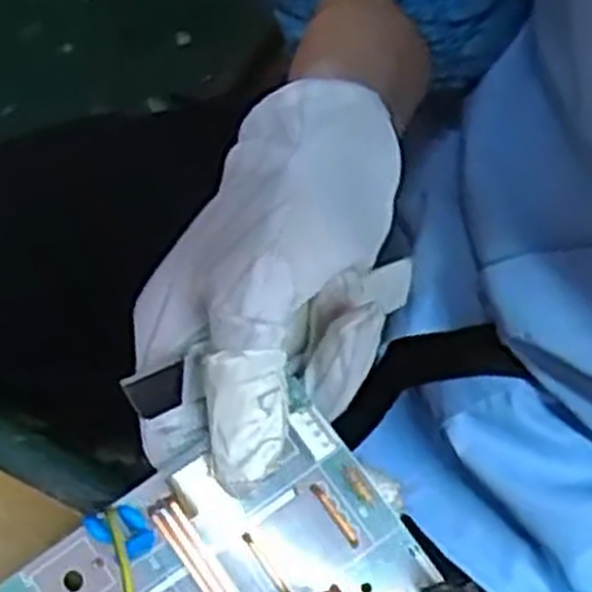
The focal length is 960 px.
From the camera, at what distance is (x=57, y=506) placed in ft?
1.025

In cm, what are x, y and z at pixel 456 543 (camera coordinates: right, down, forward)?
(7.0, 11.0, 43.2)

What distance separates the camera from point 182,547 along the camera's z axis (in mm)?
278

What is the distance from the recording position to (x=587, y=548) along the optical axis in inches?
15.36

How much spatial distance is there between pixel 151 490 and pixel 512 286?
155 mm

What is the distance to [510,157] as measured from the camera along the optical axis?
382mm

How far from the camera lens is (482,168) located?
0.387 metres

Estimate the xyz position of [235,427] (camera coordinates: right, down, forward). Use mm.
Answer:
(-17, 38, 272)

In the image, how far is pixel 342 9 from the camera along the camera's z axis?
1.147 ft

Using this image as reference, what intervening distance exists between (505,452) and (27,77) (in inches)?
29.25

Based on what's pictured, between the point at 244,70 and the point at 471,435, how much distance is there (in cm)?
70.5

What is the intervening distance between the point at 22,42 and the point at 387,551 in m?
0.851

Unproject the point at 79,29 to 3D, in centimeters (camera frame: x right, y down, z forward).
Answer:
(-22.7, -28.0, 99.7)

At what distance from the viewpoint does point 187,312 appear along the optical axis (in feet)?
0.957

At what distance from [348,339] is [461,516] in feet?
0.582

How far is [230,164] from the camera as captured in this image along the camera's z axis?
31.1 cm

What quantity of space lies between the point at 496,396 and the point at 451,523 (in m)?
0.077

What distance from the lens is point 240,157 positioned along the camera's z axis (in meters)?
0.306
